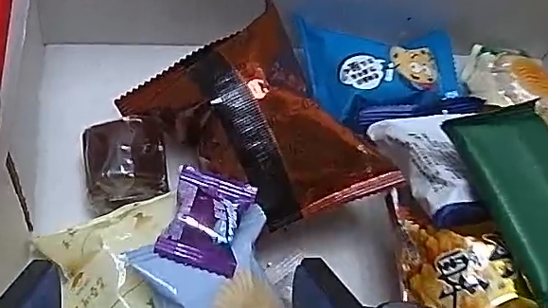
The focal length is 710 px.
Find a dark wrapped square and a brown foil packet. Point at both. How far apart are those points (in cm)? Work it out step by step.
Dark wrapped square: at (124, 158), depth ≈ 28.2 cm
Brown foil packet: at (271, 130), depth ≈ 26.3 cm
Difference across the image ≈ 5.7 cm
Depth difference = 28.2 − 26.3 = 1.9 cm
Total distance = √(difference across the image² + depth difference²) = √(5.7² + 1.9²) = 6.0 cm
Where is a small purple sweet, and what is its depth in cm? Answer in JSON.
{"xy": [209, 215], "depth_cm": 24.5}
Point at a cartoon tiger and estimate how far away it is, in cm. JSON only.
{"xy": [418, 67], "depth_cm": 30.4}
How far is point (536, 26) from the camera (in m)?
0.335
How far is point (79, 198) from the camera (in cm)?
30.2
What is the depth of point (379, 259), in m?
0.292
